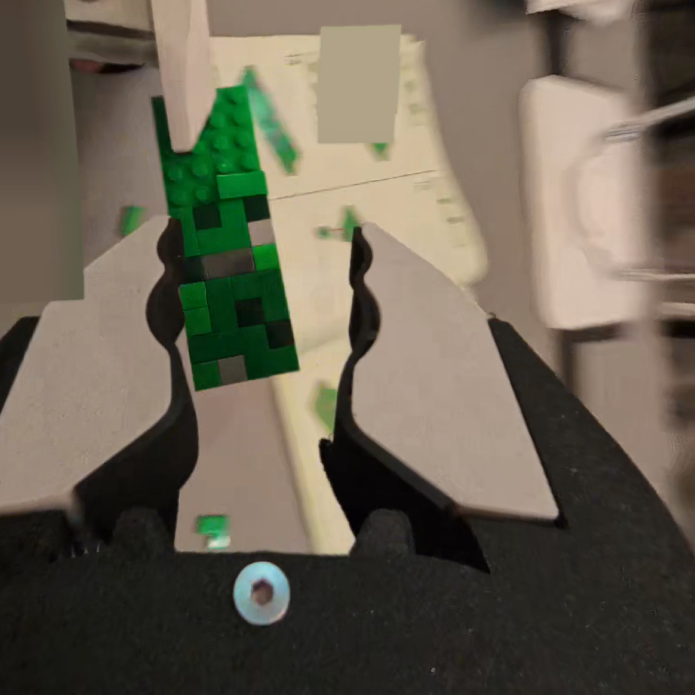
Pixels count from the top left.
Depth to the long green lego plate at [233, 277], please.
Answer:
In camera coordinates, the long green lego plate at [233, 277] has a depth of 5.6 in.
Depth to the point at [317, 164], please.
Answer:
In camera coordinates, the point at [317, 164] has a depth of 11.4 in.
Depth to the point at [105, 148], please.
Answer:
In camera coordinates, the point at [105, 148] has a depth of 8.3 in.
